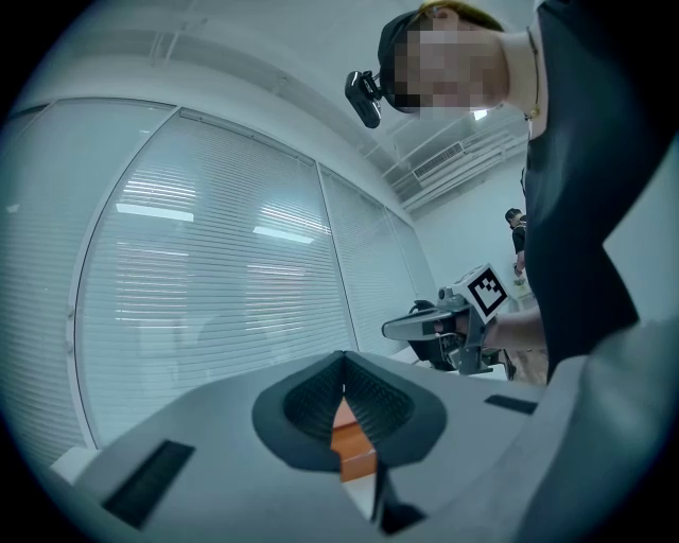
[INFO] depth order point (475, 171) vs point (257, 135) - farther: point (475, 171)
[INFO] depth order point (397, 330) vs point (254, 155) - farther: point (254, 155)
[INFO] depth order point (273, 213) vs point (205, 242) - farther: point (273, 213)
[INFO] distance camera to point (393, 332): 225mm
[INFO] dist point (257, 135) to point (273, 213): 914mm
